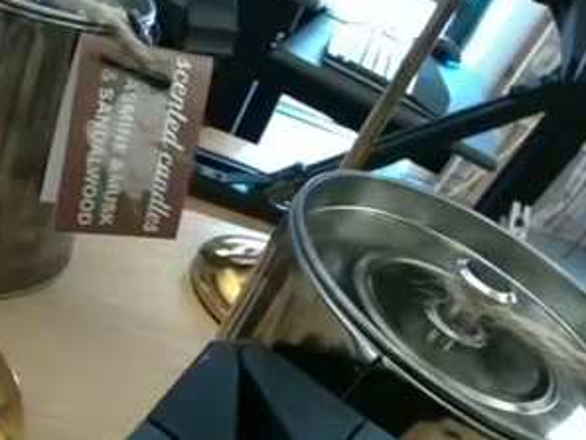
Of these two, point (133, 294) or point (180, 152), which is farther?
point (133, 294)

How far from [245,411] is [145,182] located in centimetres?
9.3

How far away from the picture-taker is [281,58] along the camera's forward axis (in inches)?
37.37

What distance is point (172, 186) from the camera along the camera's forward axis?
0.170 metres

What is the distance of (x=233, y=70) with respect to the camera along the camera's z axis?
0.973m

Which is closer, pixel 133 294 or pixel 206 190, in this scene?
pixel 133 294

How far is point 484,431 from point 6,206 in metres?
0.132

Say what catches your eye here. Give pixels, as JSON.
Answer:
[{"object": "lidded tin", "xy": [462, 360]}]

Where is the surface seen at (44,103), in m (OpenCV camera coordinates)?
(-0.062, -0.029, 0.153)

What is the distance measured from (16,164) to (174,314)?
88 millimetres

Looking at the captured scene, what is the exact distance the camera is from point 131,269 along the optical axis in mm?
234

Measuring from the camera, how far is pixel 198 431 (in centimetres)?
7.0

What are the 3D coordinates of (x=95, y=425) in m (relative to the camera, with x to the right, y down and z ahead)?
(-0.055, 0.057, 0.168)

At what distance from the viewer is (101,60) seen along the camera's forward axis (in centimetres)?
14.9

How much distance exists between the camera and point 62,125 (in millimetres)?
154

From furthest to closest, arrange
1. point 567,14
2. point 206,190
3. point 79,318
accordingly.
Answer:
point 206,190, point 567,14, point 79,318

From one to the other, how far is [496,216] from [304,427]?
0.636m

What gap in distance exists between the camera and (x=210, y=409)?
0.076m
